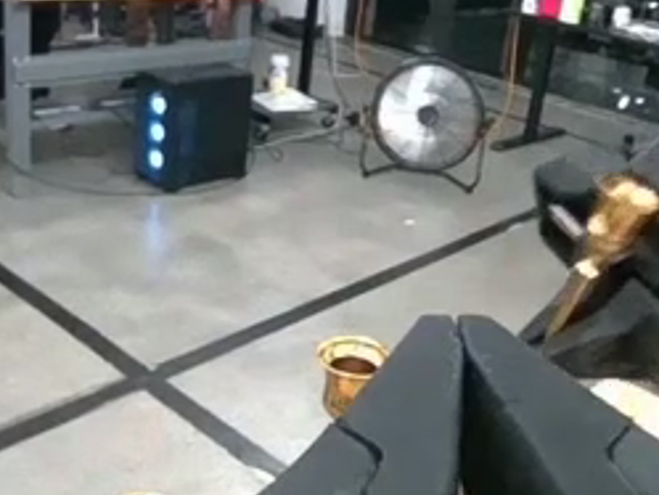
Which lies at the greater depth: the point at (46, 318) or the point at (62, 91)? Reply in plain English.
=> In this photo, of the point at (46, 318) and the point at (62, 91), the more distant one is the point at (62, 91).
Which is closer: the point at (435, 38), the point at (459, 279)? Reply in plain English.
=> Between the point at (435, 38) and the point at (459, 279), the one that comes first in depth is the point at (459, 279).
Need to know the nearer one: the point at (115, 451) or the point at (19, 115). Reply in plain English.
=> Looking at the point at (115, 451) and the point at (19, 115), what sits nearer the lens is the point at (115, 451).
distance camera the point at (316, 295)
Reply in plain English.
=> The estimated depth of the point at (316, 295) from the camera is 2.99 m.
What's the straight distance from the point at (62, 91) over to the point at (316, 295)? Reply in plain English.
=> The straight-line distance between the point at (62, 91) and the point at (316, 295) is 1.62 m.
